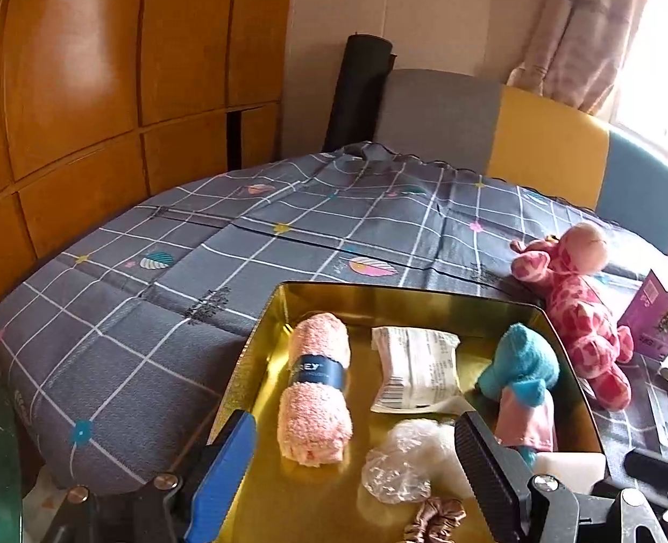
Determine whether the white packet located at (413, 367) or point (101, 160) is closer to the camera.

The white packet located at (413, 367)

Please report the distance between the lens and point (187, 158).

0.927 m

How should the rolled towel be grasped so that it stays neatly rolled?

It should be gripped gently around the band at its middle and lifted without pulling on the loose fabric.

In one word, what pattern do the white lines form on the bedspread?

Grid

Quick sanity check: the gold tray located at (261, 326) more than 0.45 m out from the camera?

No

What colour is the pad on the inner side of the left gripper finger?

The pad on the left gripper finger is blue.

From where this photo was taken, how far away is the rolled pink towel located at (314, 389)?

0.227 m

